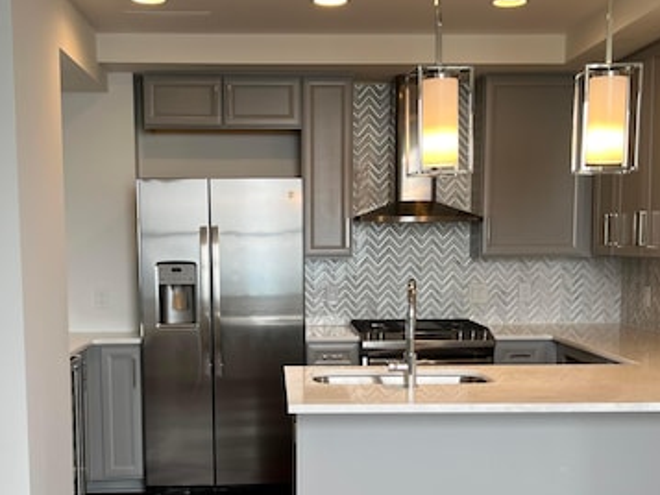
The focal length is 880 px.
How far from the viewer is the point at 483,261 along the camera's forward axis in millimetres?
5572

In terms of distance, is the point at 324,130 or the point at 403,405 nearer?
the point at 403,405

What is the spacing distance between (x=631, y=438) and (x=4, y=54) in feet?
8.57

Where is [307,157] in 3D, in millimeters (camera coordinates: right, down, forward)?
(-131, -517, 5193)

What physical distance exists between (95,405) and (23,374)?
1668 mm

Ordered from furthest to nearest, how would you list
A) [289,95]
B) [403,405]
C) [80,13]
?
[289,95]
[80,13]
[403,405]

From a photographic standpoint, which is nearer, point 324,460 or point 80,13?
point 324,460

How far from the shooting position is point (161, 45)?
4.85 m

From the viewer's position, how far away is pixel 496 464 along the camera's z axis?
3042mm

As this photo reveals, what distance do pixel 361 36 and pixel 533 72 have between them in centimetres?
106

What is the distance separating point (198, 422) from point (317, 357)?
2.51 ft

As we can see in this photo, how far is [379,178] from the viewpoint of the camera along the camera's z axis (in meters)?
5.46

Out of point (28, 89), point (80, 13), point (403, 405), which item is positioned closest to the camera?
point (403, 405)

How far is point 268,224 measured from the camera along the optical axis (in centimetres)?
493

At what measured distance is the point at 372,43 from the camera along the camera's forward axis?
4.93 m

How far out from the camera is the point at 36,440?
335 centimetres

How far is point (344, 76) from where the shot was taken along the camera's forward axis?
17.2 feet

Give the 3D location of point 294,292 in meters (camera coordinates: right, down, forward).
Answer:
(-0.20, 0.26, 4.95)

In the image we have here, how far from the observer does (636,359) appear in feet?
13.2

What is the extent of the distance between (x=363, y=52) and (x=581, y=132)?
92.8 inches

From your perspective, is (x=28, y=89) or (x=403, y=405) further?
(x=28, y=89)

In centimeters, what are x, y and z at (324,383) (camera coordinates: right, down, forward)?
(-2, 53, 338)

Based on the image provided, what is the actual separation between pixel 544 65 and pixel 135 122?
2.37 meters
